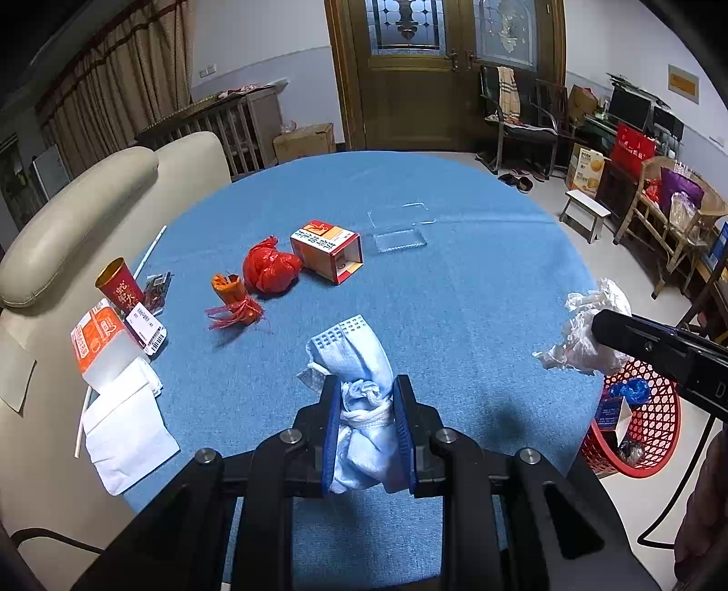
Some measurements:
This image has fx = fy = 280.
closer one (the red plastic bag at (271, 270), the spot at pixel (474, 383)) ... the spot at pixel (474, 383)
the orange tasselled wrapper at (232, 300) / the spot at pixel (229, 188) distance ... 516 mm
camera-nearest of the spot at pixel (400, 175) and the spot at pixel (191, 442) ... the spot at pixel (191, 442)
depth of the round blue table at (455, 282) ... 323 mm
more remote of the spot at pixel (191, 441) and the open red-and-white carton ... the open red-and-white carton
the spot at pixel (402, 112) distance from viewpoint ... 2093 mm
